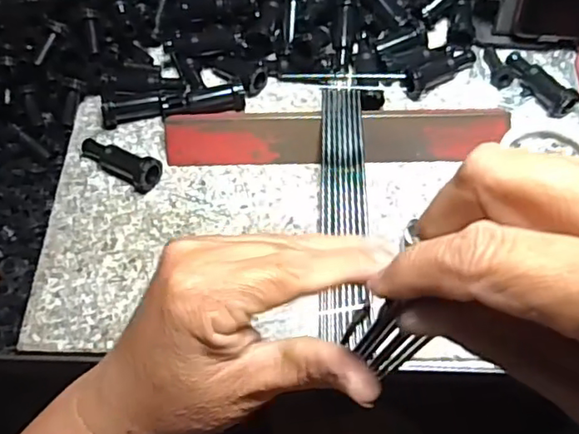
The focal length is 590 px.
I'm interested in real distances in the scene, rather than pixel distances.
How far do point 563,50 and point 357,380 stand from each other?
0.426 m

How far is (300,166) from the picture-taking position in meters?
0.460

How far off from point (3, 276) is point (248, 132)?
8.39 inches

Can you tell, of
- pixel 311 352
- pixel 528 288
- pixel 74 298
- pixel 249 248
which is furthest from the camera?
pixel 74 298

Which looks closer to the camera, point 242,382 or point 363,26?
point 242,382

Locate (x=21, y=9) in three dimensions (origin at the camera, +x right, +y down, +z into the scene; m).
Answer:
(-0.213, -0.164, 0.471)

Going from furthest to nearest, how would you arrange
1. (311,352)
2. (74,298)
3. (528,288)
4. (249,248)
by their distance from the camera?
(74,298)
(249,248)
(311,352)
(528,288)

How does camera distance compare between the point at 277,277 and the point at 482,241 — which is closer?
the point at 482,241

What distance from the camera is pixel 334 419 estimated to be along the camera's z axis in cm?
97.5

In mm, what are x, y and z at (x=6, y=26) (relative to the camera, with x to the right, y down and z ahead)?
(-225, -151, 472)

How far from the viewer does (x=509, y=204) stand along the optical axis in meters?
0.153

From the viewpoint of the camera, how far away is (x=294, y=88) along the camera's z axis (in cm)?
50.3

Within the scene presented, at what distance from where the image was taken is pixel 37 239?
44.3cm

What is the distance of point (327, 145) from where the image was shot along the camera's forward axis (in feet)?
1.445

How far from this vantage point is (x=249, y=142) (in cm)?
45.7

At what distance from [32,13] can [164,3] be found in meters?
0.107

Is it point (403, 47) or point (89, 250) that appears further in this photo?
point (403, 47)

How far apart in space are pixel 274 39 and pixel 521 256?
1.301 feet

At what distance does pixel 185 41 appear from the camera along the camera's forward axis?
1.614ft

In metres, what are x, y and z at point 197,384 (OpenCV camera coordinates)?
(-0.033, 0.060, 0.214)

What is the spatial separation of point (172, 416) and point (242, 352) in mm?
34

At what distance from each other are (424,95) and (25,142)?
0.325 metres

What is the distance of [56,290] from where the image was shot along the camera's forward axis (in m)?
0.421
